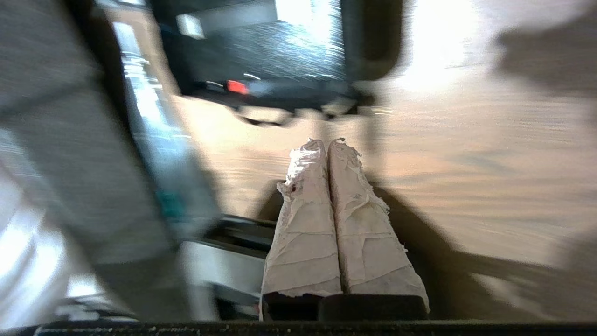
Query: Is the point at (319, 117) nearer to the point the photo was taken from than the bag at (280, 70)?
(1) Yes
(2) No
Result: (2)
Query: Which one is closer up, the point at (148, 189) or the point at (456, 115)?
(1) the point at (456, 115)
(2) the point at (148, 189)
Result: (1)
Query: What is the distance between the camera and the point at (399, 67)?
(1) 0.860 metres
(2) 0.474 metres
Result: (2)
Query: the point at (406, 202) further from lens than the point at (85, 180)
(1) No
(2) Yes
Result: (1)
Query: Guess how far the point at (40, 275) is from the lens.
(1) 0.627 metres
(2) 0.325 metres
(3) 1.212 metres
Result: (1)
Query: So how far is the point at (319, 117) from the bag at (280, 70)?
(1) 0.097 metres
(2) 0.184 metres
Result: (2)
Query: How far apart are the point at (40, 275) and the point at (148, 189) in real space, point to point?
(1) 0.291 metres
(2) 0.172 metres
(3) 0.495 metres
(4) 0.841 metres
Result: (1)
